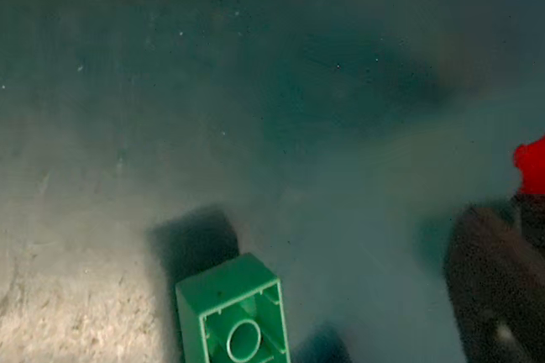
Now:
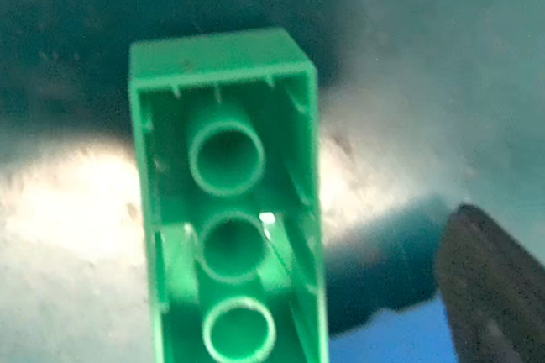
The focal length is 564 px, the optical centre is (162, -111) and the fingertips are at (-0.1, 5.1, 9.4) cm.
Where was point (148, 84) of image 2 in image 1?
[206, 313]
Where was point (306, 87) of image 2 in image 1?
[277, 291]
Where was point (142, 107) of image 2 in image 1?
[205, 326]
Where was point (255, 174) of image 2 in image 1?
[257, 345]
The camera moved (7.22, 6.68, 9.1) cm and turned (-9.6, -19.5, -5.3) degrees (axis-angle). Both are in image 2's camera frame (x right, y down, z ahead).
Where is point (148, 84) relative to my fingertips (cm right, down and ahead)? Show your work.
Same point in image 1: (206, 313)
Lens distortion: small
With the camera's turn undone = (206, 313) rotated by (9.6, 19.5, 5.3) degrees = (361, 215)
Disparity in x = 361 - 148 = 213 px
Pixels from centre = 361 - 162 = 199 px
Depth = (focal length * move right - pixels from centre * move ahead) / disparity = (564 * 7.22 - 199 * 9.1) / 213 = (4072.08 - 1810.9) / 213 = 2261.18 / 213 = 10.6 cm
Right of the camera ~ -0.3 cm
Down from the camera ~ 3.4 cm
From the fingertips = (right, down, depth) - fingertips = (-0.3, 3.4, 10.6) - (-0.1, 5.1, 9.4) = (-0.2, -1.7, 1.2) cm
Between the fingers? no
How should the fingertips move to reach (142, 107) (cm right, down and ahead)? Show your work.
Same point in image 1: (205, 326)
Lens distortion: small
With the camera's turn undone = (205, 326) rotated by (9.6, 19.5, 5.3) degrees = (358, 225)
Disparity in x = 358 - 142 = 216 px
Pixels from centre = 358 - 162 = 196 px
Depth = (focal length * move right - pixels from centre * move ahead) / disparity = (564 * 7.22 - 196 * 9.1) / 216 = (4072.08 - 1783.6) / 216 = 2288.48 / 216 = 10.6 cm
Right of the camera ~ -0.4 cm
Down from the camera ~ 3.8 cm
From the fingertips = (right, down, depth) - fingertips = (-0.4, 3.8, 10.6) - (-0.1, 5.1, 9.4) = (-0.3, -1.3, 1.2) cm
Between the fingers? no
